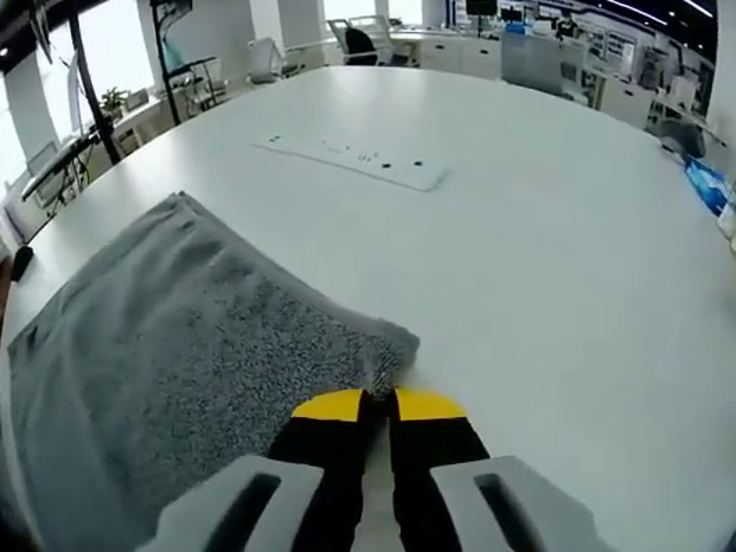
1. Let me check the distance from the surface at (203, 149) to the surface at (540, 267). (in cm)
Approx. 51.4 centimetres
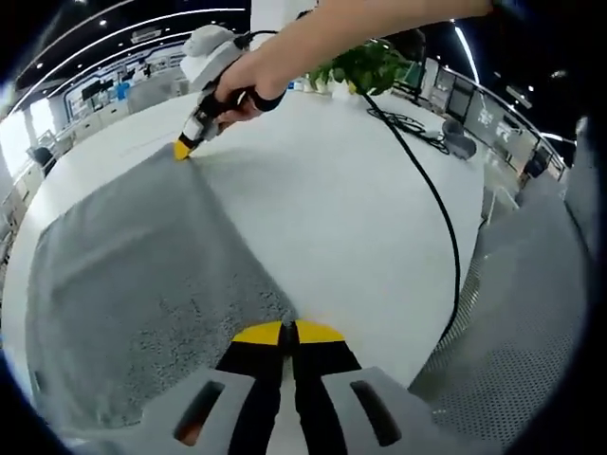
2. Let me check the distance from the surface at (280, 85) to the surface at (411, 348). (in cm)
Approx. 26.7 centimetres
